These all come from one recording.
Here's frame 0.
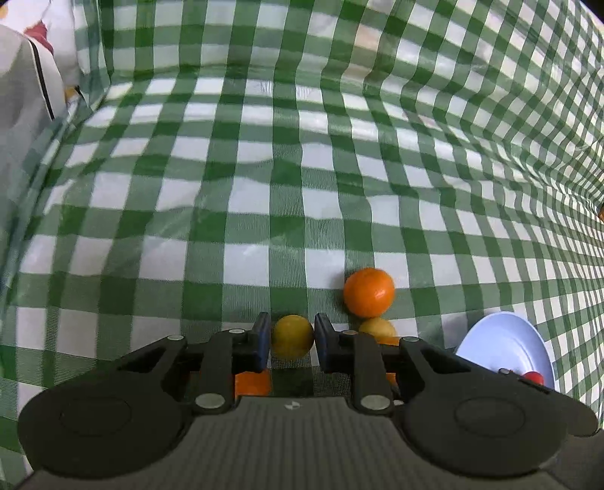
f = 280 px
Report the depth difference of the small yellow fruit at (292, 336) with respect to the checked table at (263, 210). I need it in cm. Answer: -8.7 cm.
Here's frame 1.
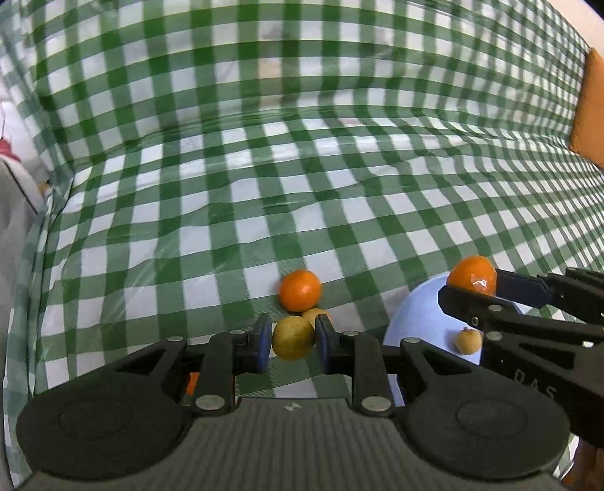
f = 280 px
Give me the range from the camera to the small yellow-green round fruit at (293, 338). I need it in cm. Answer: 13.4 cm.
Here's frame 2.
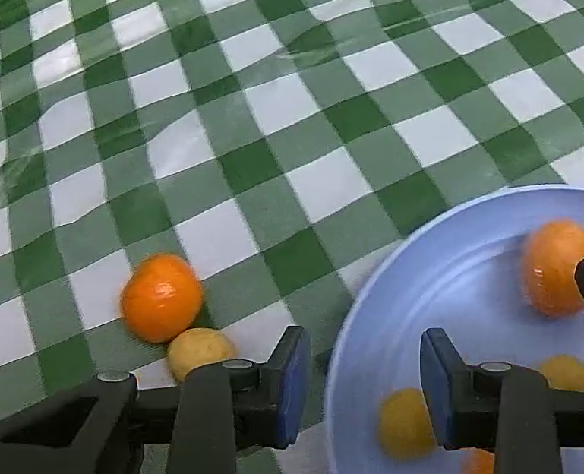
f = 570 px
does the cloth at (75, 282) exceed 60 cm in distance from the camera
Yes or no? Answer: No.
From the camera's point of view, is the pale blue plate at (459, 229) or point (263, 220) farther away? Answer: Point (263, 220).
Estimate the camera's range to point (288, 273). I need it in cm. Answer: 26.0 cm.
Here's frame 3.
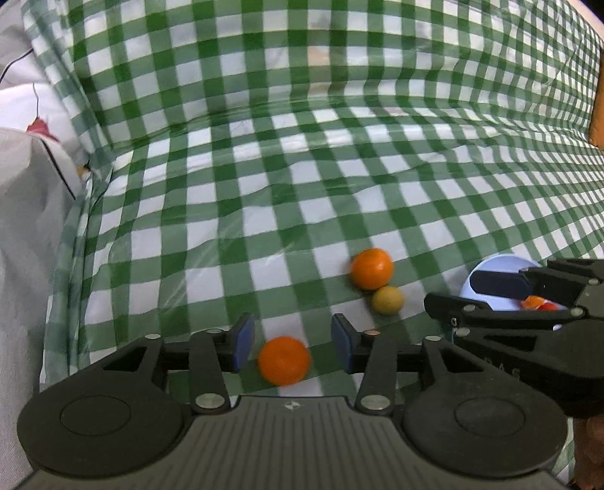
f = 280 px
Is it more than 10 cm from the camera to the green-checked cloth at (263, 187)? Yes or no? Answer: Yes.
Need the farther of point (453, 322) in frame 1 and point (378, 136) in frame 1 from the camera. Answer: Point (378, 136) in frame 1.
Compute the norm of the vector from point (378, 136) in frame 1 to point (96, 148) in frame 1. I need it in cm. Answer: 43.1 cm.
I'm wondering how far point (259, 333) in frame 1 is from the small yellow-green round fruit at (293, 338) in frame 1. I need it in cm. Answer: 2.7 cm.
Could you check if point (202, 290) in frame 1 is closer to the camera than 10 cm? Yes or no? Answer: No.
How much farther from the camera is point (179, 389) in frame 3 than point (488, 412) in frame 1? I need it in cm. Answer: 14.1 cm.
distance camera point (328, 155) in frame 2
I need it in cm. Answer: 28.5 cm.
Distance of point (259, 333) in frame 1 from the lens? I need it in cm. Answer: 11.2 cm.
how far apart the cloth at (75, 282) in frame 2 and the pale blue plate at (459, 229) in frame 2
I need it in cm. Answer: 18.5 cm.
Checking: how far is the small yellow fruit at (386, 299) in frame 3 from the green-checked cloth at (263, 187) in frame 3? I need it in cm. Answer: 17.5 cm.
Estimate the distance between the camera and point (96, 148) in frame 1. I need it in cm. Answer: 32.4 cm.
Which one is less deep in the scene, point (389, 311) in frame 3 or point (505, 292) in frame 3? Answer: Point (505, 292) in frame 3.
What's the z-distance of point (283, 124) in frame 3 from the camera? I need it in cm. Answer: 37.1 cm.
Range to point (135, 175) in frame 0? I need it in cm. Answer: 20.5 cm.
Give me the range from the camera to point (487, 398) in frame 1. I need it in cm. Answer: 5.2 cm.
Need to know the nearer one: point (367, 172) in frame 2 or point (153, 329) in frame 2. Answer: Point (153, 329) in frame 2.
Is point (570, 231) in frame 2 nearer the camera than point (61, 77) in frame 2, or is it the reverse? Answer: Point (570, 231) in frame 2.
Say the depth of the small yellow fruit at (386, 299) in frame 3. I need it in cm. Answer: 23.1 cm.
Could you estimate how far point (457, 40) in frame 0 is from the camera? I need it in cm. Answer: 26.2 cm.
